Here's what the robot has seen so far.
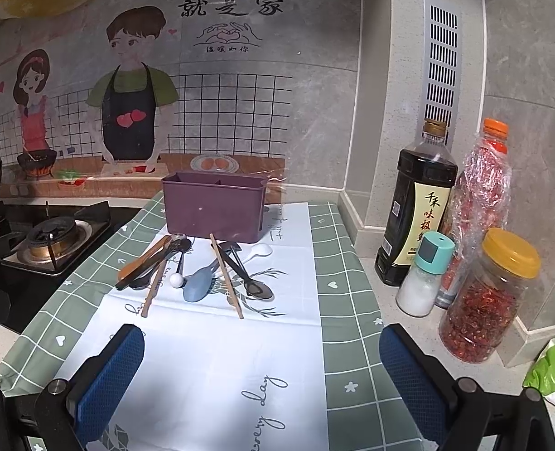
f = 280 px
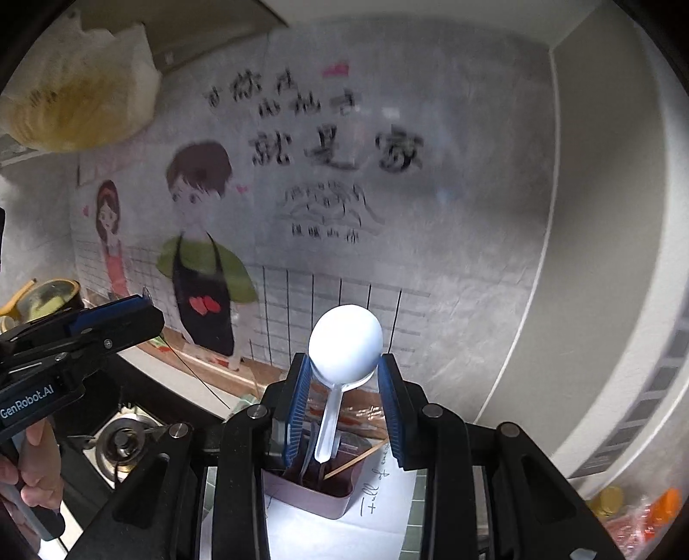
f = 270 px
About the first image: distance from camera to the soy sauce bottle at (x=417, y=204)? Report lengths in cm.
36.5
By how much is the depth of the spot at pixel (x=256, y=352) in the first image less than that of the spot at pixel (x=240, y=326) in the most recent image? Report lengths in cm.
16.5
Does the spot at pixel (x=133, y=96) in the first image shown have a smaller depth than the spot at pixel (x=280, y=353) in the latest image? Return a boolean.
false
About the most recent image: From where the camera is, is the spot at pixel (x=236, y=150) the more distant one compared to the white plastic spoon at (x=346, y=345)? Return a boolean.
true
